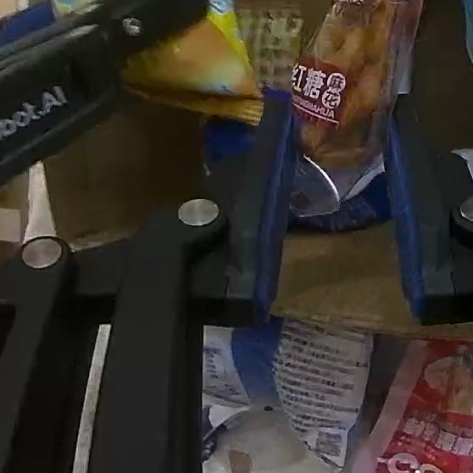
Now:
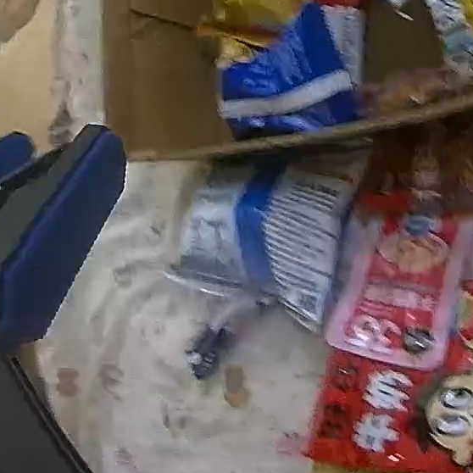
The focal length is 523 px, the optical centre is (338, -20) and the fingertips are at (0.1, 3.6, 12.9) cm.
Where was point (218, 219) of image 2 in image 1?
[212, 348]
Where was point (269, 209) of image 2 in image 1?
[282, 345]
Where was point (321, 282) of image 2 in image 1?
[347, 419]
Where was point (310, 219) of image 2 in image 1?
[337, 353]
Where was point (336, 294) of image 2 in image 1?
[366, 429]
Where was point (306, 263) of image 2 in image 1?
[328, 402]
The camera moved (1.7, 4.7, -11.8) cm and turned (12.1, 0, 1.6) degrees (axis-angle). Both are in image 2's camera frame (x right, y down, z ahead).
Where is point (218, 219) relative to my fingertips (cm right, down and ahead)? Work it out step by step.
In image 1: (212, 348)
Lens distortion: too large to triangulate
Depth by eye ~ 24.2 cm
Right of the camera ~ -6.1 cm
Down from the camera ~ 12.2 cm
From the fingertips = (right, down, depth) - fingertips = (-6.1, 12.2, 24.2) - (0.1, 3.6, 12.9) = (-6.2, 8.6, 11.3) cm
Would the fingertips close on that exact spot? no
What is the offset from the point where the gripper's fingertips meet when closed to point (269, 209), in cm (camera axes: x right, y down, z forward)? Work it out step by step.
In image 1: (282, 345)
Lens distortion: too large to triangulate
Depth by eye ~ 24.1 cm
Right of the camera ~ -3.4 cm
Down from the camera ~ 11.4 cm
From the fingertips = (right, down, depth) - fingertips = (-3.4, 11.4, 24.1) - (0.1, 3.6, 12.9) = (-3.5, 7.8, 11.2) cm
Would the fingertips close on that exact spot? no
